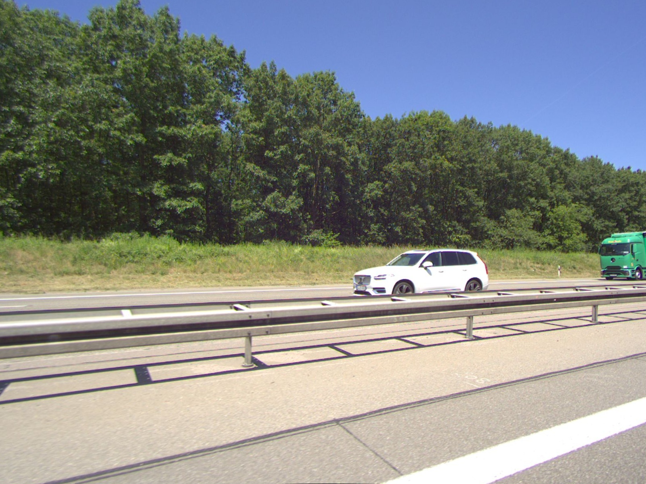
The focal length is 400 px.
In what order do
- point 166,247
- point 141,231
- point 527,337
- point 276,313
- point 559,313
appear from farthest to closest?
point 141,231, point 166,247, point 559,313, point 527,337, point 276,313

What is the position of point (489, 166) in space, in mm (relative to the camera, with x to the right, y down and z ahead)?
(23273, -10175, 55129)

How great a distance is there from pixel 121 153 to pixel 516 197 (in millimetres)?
52795

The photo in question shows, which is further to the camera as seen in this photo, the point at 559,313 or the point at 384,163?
the point at 384,163

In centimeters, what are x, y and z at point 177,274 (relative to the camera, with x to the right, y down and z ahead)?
(-855, 182, 2347)

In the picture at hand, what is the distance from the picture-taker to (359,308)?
5.44m

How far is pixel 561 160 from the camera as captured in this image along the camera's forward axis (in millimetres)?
65807

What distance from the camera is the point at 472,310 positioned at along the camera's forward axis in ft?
21.2

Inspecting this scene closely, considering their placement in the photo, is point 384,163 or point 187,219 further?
point 384,163

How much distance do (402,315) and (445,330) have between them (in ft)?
6.44

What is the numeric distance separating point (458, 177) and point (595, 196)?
30561 mm

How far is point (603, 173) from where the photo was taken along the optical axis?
70.1 meters

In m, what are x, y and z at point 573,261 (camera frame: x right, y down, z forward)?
(29.12, 2.15, 45.43)

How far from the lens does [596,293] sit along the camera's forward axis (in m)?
8.40

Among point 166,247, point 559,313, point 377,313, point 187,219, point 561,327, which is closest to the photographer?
point 377,313

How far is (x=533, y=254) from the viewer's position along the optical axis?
42320 mm

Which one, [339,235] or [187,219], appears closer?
[187,219]

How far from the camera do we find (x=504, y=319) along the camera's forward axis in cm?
848

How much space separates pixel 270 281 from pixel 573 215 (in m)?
57.8

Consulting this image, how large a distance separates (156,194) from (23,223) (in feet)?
32.4

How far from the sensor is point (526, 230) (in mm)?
52066

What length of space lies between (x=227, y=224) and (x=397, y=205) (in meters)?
21.4

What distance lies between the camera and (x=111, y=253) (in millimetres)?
22920
